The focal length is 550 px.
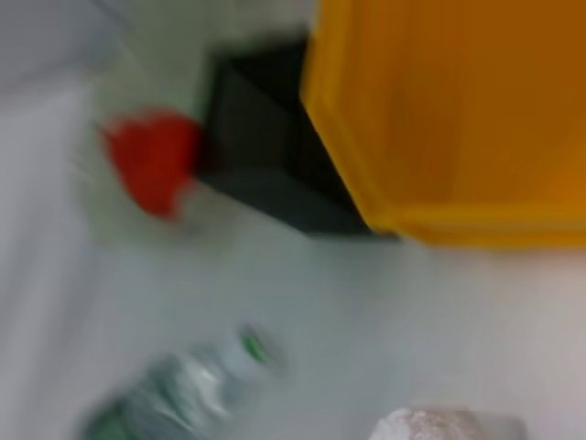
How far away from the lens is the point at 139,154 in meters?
0.43

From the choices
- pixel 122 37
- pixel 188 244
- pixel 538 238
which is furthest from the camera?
pixel 122 37

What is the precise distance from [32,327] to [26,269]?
90 mm

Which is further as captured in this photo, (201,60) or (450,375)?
(201,60)

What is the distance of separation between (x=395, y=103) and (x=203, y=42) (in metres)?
0.28

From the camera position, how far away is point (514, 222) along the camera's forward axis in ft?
0.78

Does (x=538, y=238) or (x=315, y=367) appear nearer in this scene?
(x=538, y=238)

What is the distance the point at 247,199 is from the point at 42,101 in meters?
0.58

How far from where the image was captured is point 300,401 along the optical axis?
0.35 meters

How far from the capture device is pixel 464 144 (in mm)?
324

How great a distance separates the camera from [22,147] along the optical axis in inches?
32.60

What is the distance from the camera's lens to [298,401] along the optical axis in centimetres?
35.6

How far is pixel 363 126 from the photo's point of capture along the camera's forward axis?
0.26 metres

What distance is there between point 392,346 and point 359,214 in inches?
3.21

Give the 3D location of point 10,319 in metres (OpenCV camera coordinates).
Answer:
(-0.347, 0.118, 0.674)

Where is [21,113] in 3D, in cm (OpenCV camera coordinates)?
(-40.6, -15.8, 81.9)

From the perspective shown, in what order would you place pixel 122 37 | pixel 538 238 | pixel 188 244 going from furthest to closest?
1. pixel 122 37
2. pixel 188 244
3. pixel 538 238

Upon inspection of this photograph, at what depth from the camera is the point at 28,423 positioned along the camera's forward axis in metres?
0.57

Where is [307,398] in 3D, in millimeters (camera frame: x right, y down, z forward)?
(5, 112, 351)

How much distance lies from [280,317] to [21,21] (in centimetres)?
44.0

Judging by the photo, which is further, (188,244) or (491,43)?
(188,244)

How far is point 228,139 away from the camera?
313 millimetres

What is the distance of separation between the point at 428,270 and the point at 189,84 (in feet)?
1.02
